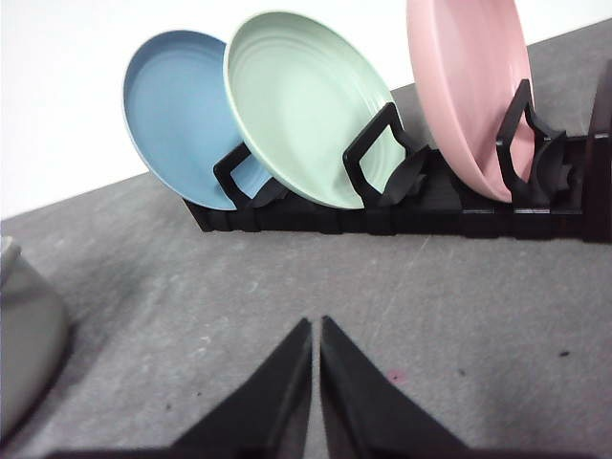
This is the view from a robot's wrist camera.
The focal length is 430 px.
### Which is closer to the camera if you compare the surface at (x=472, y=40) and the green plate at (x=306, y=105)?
surface at (x=472, y=40)

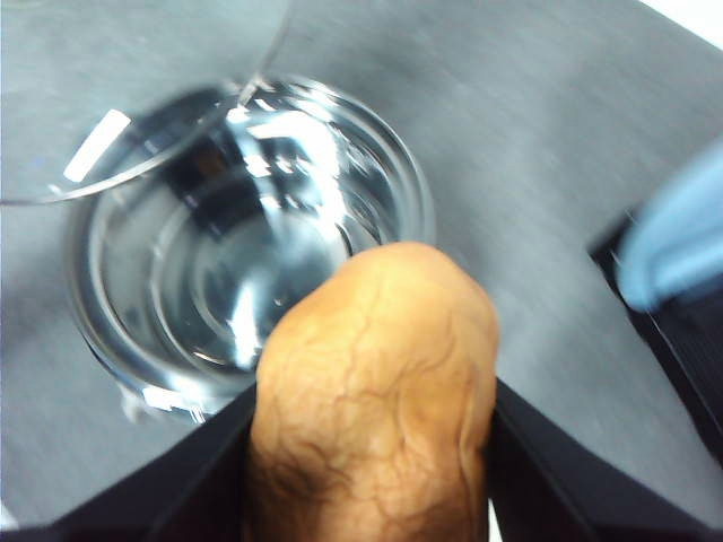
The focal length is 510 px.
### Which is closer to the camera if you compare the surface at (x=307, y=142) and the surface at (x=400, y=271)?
surface at (x=400, y=271)

